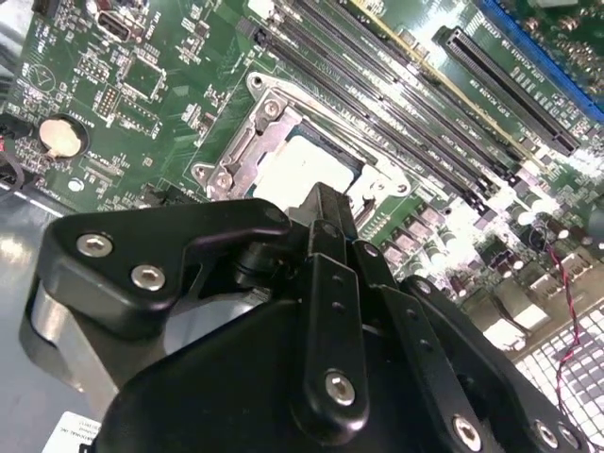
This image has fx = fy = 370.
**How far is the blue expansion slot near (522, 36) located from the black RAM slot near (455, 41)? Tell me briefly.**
Somewhere around 29 mm.

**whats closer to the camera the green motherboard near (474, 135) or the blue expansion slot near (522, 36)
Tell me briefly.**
Closer: the blue expansion slot

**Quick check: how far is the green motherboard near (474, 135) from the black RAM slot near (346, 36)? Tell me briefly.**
Looks like 83 mm.

